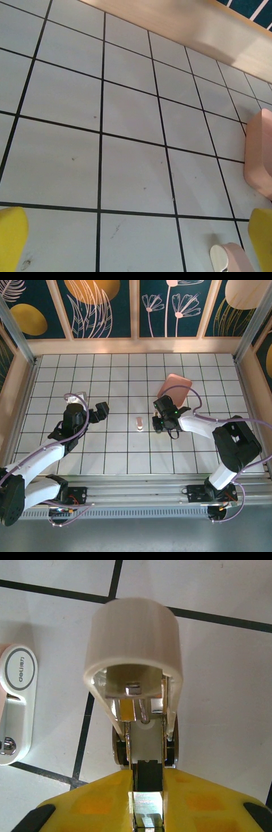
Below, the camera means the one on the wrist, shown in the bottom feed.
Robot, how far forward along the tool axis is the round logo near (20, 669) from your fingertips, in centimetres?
Roughly 3.7 cm.
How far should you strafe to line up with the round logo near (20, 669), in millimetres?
63 mm to the left.
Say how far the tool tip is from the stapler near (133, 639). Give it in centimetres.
Roughly 6.3 cm.
